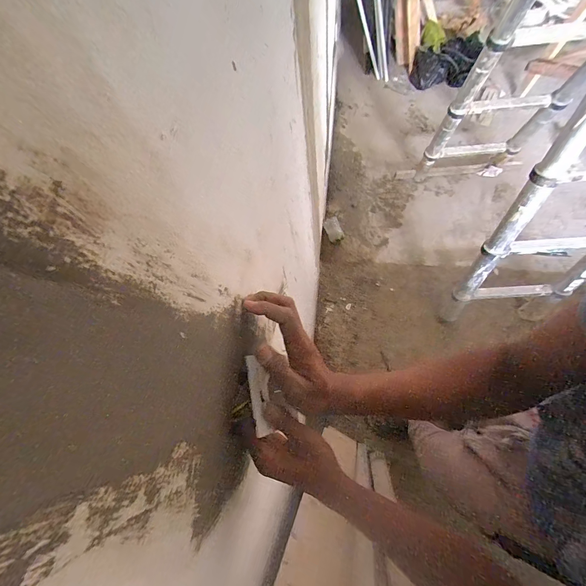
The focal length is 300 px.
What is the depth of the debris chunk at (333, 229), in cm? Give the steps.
Edge pixels: (327, 217), (337, 242)
Physical span ≈ 15.0 cm
Span in the image = √((337 - 327)² + (242 - 217)²) = 27 px
Distance from the camera = focal length × physical span / span in the image = 300 × 15.0 / 27 = 166.7 cm
